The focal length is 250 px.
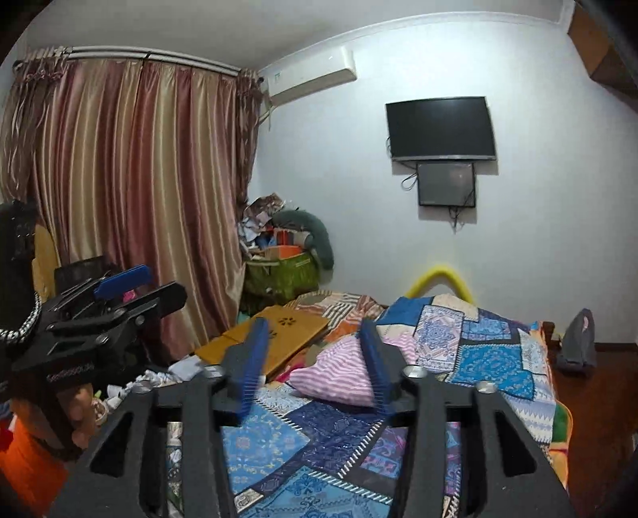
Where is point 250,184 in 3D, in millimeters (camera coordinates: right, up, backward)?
(-672, 736, -2297)

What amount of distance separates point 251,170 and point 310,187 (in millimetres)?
652

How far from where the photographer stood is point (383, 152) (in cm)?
164.9

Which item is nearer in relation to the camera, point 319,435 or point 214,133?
point 319,435

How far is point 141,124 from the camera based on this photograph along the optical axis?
124.3 centimetres

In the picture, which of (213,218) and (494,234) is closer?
(494,234)

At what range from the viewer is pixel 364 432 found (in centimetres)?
39.3

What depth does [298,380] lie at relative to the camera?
21.90 inches

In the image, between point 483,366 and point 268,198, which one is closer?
point 483,366

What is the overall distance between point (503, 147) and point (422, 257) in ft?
3.257

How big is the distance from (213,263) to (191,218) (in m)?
0.382

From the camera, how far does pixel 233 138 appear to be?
197.1 cm

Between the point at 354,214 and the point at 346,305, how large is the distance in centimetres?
85.6

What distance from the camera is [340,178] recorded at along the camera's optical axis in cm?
188.8

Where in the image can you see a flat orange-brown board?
[275,334]

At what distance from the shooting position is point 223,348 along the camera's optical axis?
34.27 inches

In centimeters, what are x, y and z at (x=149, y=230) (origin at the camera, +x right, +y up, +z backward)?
(-113.9, 19.7, -138.3)

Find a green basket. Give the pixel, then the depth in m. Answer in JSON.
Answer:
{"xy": [281, 276], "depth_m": 1.802}

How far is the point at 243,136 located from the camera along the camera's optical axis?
80.40 inches
